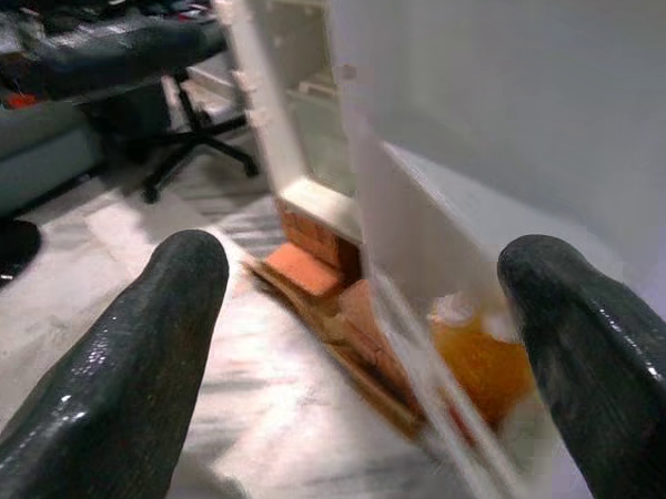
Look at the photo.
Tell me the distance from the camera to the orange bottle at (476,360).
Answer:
Approximately 44.8cm.
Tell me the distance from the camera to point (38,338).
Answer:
Approximately 116.2cm.
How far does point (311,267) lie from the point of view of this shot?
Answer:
Approximately 110.3cm.
